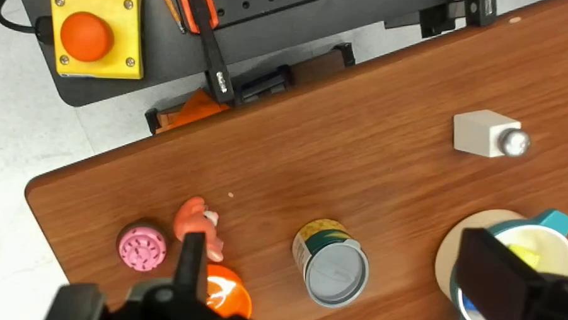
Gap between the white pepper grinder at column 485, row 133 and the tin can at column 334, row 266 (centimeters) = 13.8 cm
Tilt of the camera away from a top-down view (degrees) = 18 deg
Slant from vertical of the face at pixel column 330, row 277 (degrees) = 86 deg
